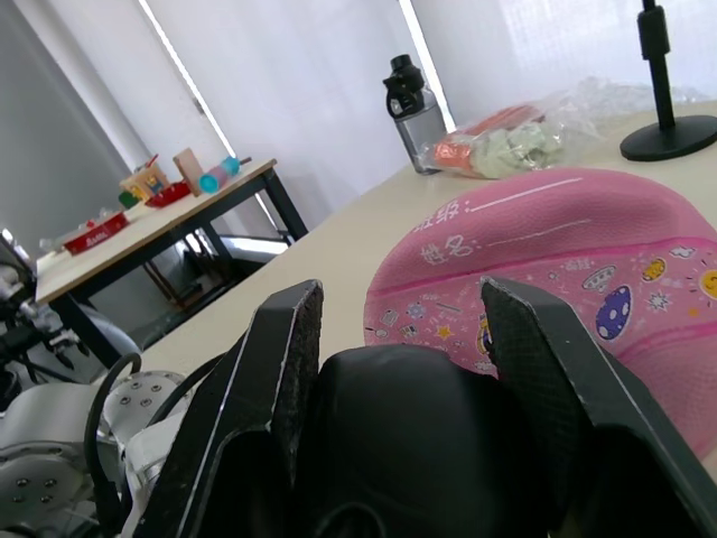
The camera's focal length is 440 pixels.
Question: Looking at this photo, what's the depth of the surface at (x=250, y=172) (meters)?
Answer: 1.406 meters from the camera.

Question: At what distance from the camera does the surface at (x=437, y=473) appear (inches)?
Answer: Approximately 2.4 inches.

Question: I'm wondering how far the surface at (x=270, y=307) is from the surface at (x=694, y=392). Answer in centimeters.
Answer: My estimate is 14.5 centimeters.

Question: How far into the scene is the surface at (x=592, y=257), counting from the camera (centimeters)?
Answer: Its depth is about 18.8 centimeters.

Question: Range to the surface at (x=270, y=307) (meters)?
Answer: The camera is 0.077 meters from the surface at (x=270, y=307).

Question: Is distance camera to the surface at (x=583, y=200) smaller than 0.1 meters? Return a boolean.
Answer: False

